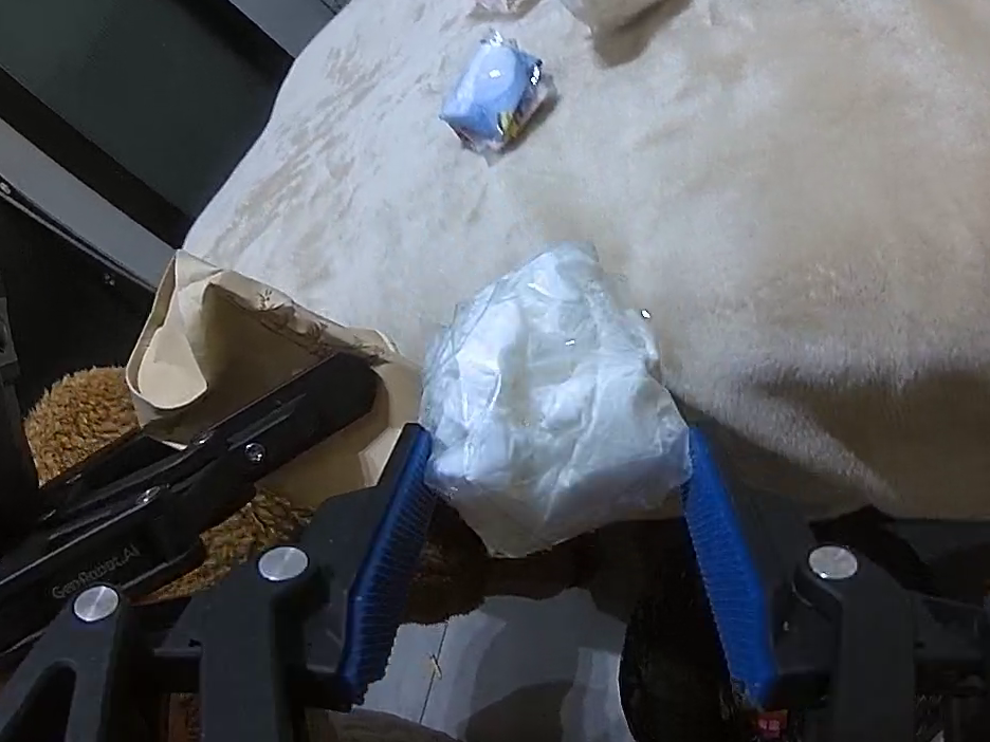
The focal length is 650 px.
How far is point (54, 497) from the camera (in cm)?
15.8
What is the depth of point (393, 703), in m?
0.724
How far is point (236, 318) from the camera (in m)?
0.163
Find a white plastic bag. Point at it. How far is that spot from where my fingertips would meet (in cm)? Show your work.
Where the fingertips would meet: at (557, 463), depth ≈ 12.9 cm
White plastic bag: at (551, 419), depth ≈ 10.8 cm
Forward = object depth - fingertip depth = 10.8 - 12.9 = -2.1 cm
Right of the fingertips ≈ -0.1 cm
Down from the fingertips ≈ -1.4 cm
Distance = sqrt(forward^2 + right^2 + down^2) = sqrt((-2.1)^2 + (-0.1)^2 + (-1.4)^2) = 2.5 cm
